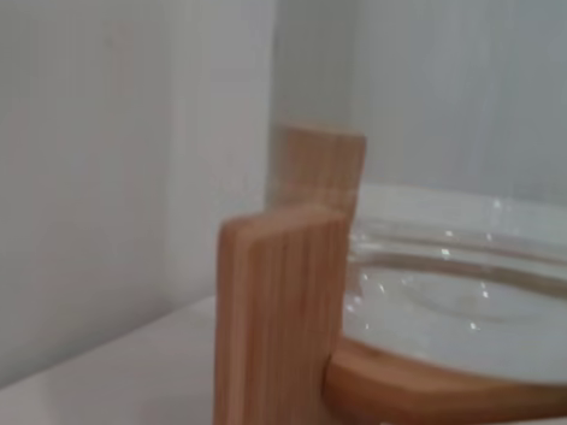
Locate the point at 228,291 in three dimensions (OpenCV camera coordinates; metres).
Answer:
(-0.013, 0.019, 0.171)

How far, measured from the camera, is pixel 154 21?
14.98 inches

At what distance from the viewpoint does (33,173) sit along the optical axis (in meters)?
0.348

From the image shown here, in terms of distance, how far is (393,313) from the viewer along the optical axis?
21.5 cm

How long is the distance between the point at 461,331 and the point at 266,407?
61mm

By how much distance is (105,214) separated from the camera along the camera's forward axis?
390 mm

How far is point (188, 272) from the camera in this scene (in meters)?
0.454

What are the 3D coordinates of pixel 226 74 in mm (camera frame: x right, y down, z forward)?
(-33, -82, 435)

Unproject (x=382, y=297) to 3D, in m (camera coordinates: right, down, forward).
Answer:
(0.030, 0.026, 0.225)

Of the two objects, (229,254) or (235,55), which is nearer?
(229,254)

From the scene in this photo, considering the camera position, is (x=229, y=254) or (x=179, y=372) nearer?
(x=229, y=254)

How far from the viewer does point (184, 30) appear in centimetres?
39.9

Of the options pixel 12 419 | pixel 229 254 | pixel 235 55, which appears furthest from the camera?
pixel 235 55

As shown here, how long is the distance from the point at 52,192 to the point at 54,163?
0.014m

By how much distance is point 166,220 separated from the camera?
428 mm

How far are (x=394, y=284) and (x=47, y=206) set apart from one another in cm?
19.7

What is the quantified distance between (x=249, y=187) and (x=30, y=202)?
161 mm

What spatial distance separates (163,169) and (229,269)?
0.837ft

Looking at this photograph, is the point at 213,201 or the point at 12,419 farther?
the point at 213,201

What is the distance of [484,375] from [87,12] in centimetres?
25.4

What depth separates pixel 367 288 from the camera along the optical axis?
230 millimetres

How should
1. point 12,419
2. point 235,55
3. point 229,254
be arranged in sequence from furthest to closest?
point 235,55
point 12,419
point 229,254

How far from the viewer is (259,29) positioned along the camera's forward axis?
1.461ft
